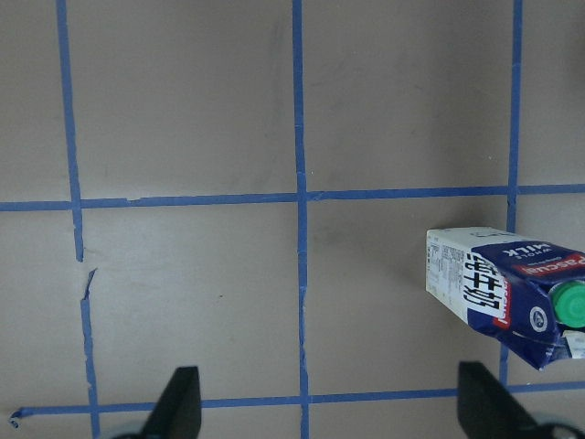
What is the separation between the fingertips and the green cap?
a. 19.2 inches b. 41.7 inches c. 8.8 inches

c

